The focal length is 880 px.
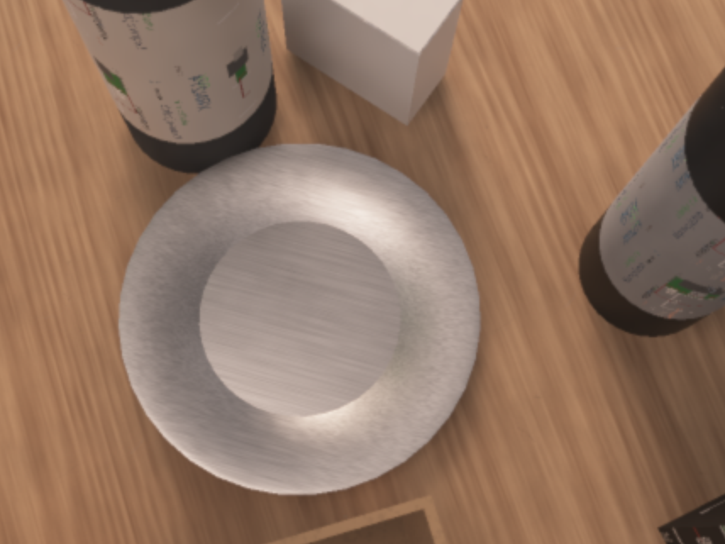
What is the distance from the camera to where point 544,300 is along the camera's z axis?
19.12 inches

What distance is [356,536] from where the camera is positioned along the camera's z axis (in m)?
0.442

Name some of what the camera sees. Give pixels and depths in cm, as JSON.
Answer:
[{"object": "plate", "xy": [298, 319], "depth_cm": 47.4}, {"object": "box", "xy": [366, 16], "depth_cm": 44.7}]

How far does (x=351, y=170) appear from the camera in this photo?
491 millimetres

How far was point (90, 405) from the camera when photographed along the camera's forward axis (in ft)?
1.513

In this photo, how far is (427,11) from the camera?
44.8 cm

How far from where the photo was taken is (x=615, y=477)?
1.504 ft
